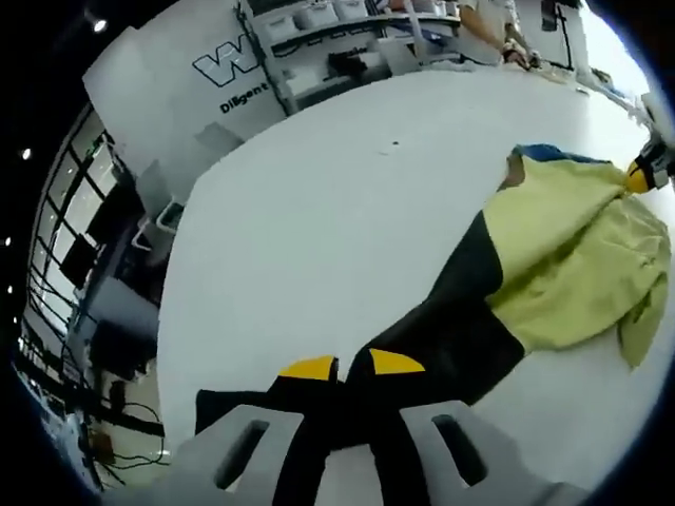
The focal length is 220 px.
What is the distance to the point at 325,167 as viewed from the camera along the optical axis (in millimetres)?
341

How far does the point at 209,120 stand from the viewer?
1682 mm

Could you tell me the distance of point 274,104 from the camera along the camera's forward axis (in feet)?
6.22

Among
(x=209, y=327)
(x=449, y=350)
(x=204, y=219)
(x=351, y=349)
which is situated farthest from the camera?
(x=204, y=219)

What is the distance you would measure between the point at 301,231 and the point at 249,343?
0.456 feet

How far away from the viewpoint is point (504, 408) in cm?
8.9

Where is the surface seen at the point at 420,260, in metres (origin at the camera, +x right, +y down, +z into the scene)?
(0.066, 0.007, 0.183)

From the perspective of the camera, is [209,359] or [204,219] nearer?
[209,359]

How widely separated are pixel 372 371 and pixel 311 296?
4.88 inches

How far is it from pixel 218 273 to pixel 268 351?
0.15m

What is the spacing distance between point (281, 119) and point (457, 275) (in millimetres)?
2464

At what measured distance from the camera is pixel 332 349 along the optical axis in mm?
163

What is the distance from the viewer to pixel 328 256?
8.76 inches

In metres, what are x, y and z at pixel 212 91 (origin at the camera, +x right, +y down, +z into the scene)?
(-1.300, -1.614, 1.508)

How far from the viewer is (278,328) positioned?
191 mm

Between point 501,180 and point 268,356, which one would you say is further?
point 501,180

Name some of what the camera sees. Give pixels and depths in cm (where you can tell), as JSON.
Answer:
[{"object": "white table", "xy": [316, 211], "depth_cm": 27.5}, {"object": "person", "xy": [496, 17]}]

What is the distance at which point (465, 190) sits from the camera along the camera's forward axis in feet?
0.70
